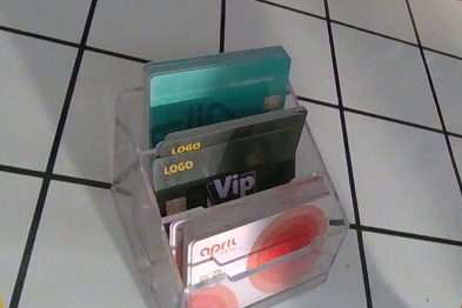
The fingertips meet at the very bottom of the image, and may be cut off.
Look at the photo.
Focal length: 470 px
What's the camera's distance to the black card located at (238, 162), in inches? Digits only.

9.6

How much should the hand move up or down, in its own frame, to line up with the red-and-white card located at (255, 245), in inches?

3.1 down

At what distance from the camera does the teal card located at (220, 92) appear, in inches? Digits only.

9.7

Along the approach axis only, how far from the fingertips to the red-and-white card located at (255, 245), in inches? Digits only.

4.5

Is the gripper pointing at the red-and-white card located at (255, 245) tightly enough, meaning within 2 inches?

no

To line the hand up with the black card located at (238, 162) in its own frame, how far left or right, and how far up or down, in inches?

0.2 right and 1.9 down

